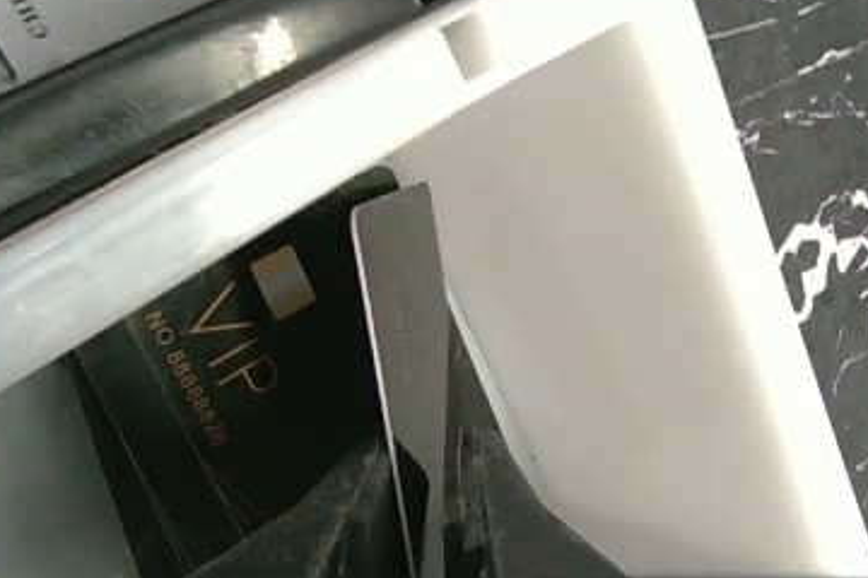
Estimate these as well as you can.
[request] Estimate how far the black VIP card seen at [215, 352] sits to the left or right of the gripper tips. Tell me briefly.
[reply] 1.3 inches to the left, roughly.
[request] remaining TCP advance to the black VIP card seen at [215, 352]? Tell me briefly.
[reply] 0.6 inches.
